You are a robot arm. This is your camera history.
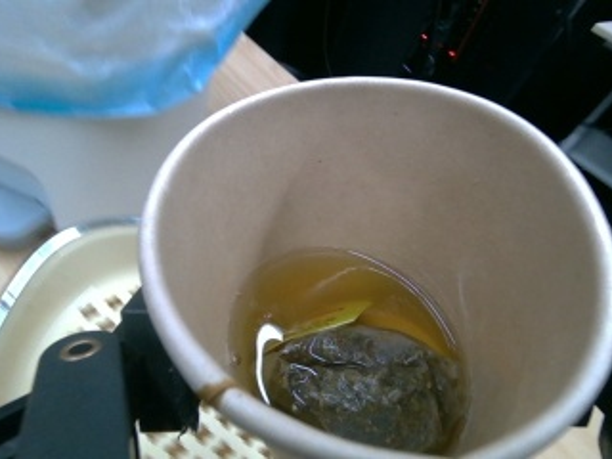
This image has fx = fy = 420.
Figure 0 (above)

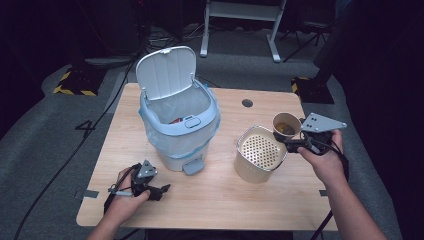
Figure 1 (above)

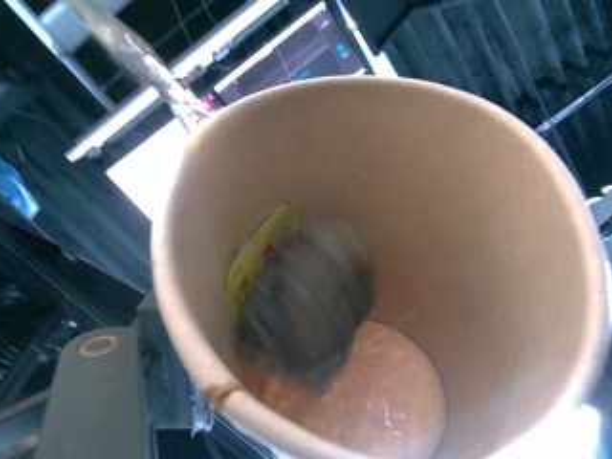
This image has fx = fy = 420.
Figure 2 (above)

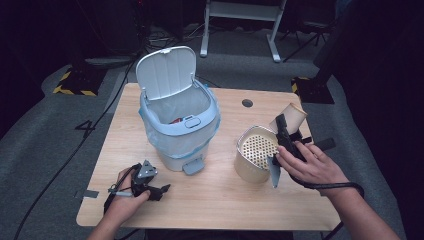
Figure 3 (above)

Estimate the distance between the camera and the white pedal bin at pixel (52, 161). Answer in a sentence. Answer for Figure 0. Along the camera's viewing axis, the white pedal bin at pixel (52, 161) is 10.5 in out.
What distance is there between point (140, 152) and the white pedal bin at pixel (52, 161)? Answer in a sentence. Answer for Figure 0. Point (140, 152) and the white pedal bin at pixel (52, 161) are 2.1 in apart.
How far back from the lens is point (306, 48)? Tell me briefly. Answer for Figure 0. The distance from the camera to point (306, 48) is 68.0 in.
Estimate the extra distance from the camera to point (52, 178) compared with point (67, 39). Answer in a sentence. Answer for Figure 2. With point (67, 39) set to zero depth, point (52, 178) sits at 10.6 in.
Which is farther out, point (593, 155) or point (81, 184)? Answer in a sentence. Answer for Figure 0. Of point (593, 155) and point (81, 184), the more distant from the viewpoint is point (593, 155).
